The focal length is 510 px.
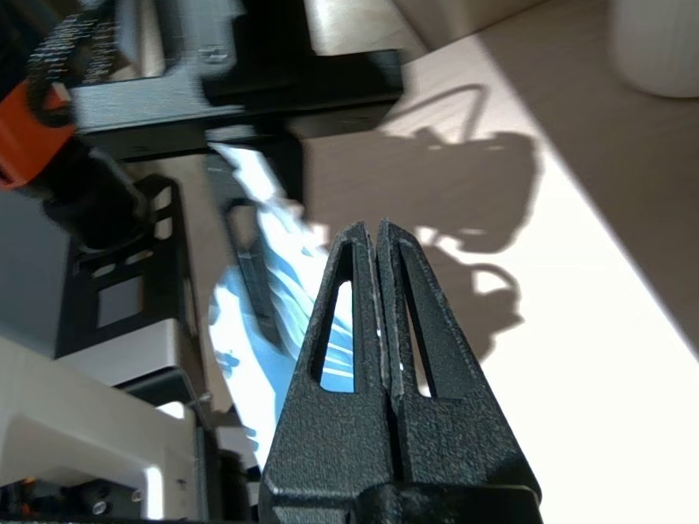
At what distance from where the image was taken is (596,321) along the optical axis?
268 millimetres

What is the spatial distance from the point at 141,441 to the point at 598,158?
37.0 cm

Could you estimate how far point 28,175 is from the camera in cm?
46.1

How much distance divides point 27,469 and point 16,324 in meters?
0.871

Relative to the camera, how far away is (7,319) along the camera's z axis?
102.1 centimetres

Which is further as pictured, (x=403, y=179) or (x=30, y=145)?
(x=30, y=145)

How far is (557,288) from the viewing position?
0.283m

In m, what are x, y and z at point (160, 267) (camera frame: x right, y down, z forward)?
(-0.208, 0.006, 0.552)

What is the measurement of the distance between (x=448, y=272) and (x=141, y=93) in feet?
0.659

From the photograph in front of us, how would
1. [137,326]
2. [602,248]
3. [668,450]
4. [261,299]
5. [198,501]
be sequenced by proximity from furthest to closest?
1. [137,326]
2. [198,501]
3. [602,248]
4. [668,450]
5. [261,299]

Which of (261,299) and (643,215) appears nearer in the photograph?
(261,299)

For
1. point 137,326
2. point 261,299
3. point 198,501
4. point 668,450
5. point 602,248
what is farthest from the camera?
point 137,326

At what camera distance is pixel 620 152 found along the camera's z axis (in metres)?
0.314

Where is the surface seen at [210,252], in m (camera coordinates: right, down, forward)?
(-0.156, -0.011, 0.566)

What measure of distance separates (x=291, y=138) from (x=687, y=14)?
0.762ft

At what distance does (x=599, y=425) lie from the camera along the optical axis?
0.795ft

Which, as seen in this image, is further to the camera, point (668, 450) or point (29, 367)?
point (29, 367)

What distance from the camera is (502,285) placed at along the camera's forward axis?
295 millimetres

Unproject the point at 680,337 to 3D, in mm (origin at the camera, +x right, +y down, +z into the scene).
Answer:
(159, 36, 250)

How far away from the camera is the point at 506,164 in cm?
33.8

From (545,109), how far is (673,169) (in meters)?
0.091

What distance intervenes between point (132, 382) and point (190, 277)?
0.428ft

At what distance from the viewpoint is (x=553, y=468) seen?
24.0 cm
